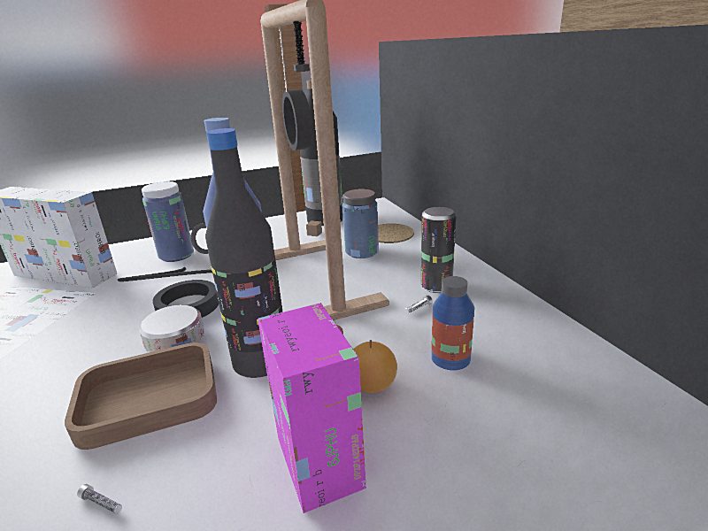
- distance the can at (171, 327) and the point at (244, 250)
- Somewhere around 8.3 in.
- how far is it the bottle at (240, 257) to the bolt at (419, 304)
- Close to 12.1 in.
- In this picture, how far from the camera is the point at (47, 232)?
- It's about 31.6 in away.
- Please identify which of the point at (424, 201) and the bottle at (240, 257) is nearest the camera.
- The bottle at (240, 257), it seems.
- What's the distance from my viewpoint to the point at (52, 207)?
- Estimated at 30.3 in.
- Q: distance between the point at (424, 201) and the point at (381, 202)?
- Looks like 7.6 in.
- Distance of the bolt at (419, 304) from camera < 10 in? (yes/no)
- No.
